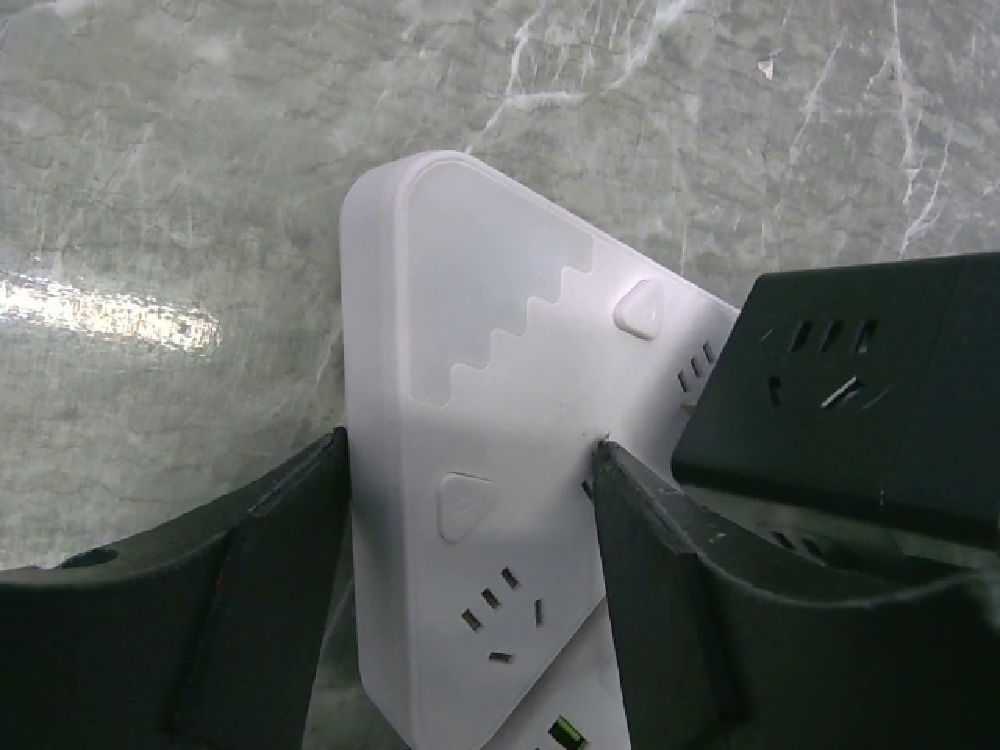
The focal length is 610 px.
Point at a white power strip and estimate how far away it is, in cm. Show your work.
Position in the image: (511, 336)
Opposite edges: (357, 619), (570, 214)
Size in pixels = √((570 − 357)² + (619 − 214)²) = 458 px
Actual size ≈ 10.4 cm
Depth = focal length × actual size ÷ size in pixels = 610 × 10.4 ÷ 458 = 13.9 cm
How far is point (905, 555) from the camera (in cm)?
10.4
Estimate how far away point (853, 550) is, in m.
0.114
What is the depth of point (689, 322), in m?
0.167
